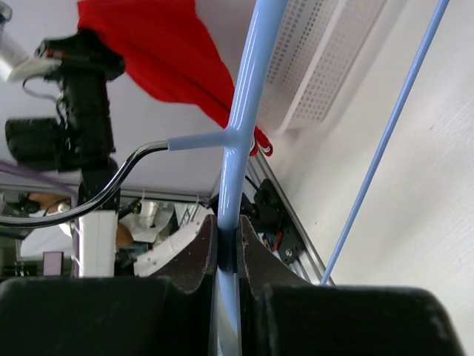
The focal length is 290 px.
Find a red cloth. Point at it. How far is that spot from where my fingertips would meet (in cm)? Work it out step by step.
Where the fingertips would meet: pixel (229, 220), depth ≈ 14.9 cm
Red cloth: pixel (165, 44), depth ≈ 42.4 cm
Ahead = object depth − fingertip depth = 42.4 − 14.9 = 27.5 cm
Right of the fingertips ≈ -10.1 cm
Down from the fingertips ≈ -21.9 cm
Straight-line distance = √(ahead² + right² + down²) = √(27.5² + (-10.1)² + (-21.9)²) = 36.6 cm
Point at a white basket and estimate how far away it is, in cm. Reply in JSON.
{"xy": [305, 50], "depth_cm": 60.6}
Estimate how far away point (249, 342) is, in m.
0.05
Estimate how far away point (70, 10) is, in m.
0.53
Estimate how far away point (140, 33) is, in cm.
40.9
